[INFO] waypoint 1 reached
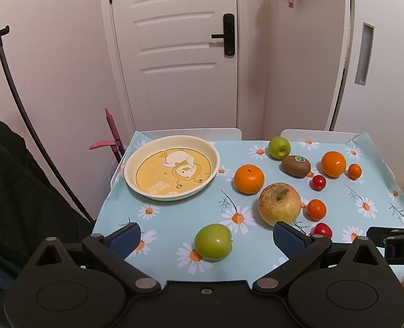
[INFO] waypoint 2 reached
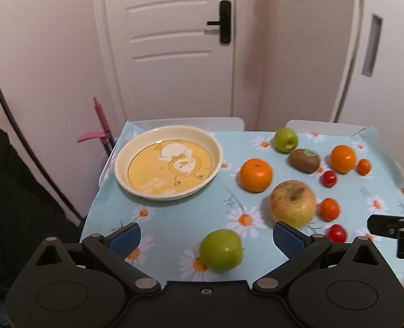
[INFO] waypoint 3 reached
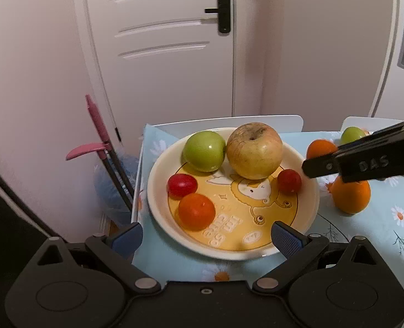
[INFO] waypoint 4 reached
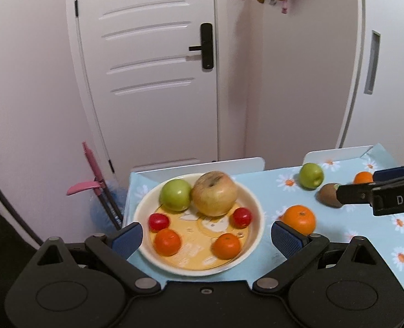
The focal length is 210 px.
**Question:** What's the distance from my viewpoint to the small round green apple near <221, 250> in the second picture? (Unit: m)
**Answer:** 0.224

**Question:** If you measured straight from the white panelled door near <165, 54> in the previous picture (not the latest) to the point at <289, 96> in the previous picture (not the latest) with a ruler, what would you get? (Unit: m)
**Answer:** 0.679

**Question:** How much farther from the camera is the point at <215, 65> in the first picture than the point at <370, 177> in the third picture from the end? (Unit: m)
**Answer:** 0.842

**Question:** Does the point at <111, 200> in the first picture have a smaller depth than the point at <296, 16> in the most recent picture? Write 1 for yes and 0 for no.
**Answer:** 1

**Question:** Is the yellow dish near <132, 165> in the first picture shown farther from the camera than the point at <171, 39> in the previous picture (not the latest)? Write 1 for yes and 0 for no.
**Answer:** 0

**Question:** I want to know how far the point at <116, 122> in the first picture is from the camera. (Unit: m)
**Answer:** 1.332

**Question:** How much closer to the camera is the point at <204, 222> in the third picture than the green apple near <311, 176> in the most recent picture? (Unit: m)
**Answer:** 0.161

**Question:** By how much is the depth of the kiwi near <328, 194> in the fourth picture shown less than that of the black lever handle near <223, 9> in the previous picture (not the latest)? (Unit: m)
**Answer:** 0.504

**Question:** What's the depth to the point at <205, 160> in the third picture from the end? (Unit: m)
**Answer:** 0.401

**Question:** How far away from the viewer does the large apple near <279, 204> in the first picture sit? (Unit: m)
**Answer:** 0.293

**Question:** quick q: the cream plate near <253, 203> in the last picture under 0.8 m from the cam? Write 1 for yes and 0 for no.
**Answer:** 1

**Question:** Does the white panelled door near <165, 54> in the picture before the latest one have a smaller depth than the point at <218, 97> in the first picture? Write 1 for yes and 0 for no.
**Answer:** 1

